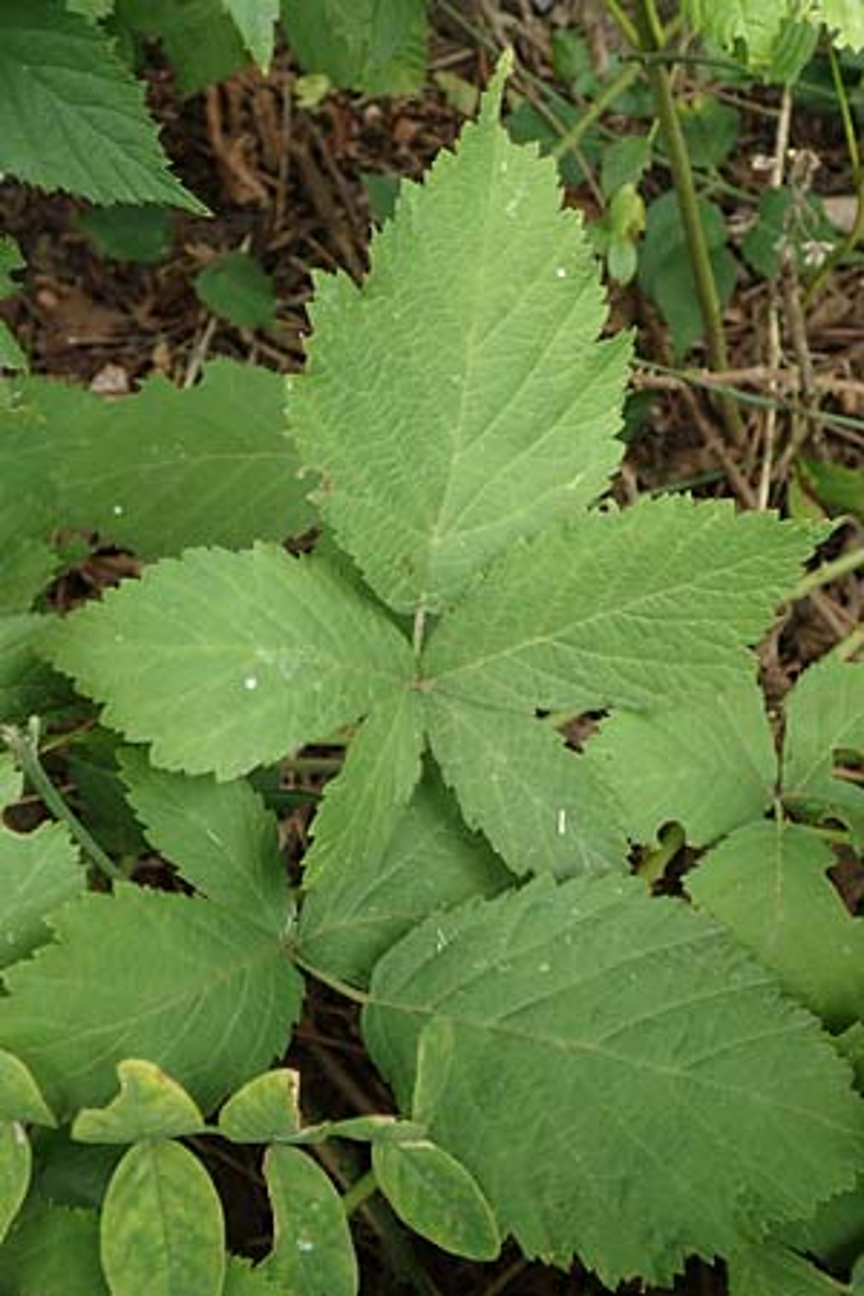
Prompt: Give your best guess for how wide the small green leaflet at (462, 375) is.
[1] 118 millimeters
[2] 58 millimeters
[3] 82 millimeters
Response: [2]

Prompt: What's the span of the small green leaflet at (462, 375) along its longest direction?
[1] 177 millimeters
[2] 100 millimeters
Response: [2]

